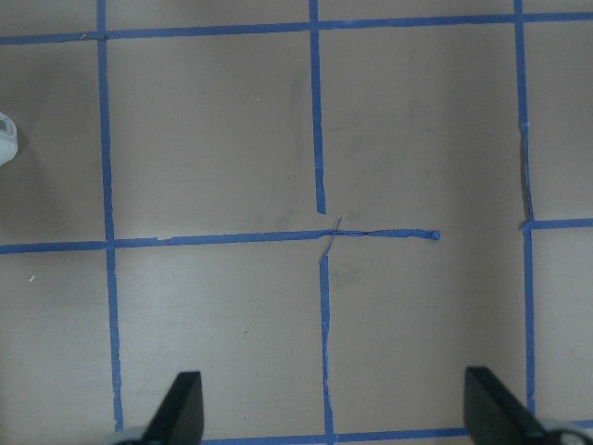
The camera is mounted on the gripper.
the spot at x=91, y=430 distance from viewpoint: 502 millimeters
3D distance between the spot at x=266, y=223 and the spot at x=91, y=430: 318 millimeters
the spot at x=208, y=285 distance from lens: 498 millimeters
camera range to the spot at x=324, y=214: 498 millimeters
